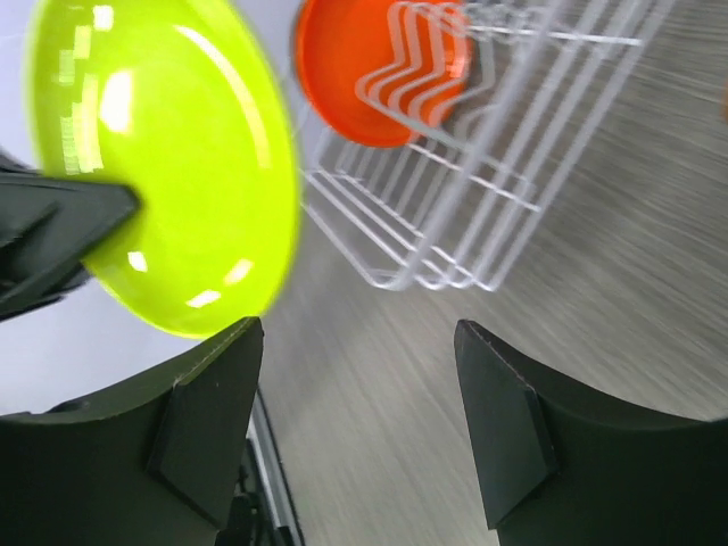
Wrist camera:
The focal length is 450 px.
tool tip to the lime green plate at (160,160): 12 cm
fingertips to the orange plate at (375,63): 30 cm
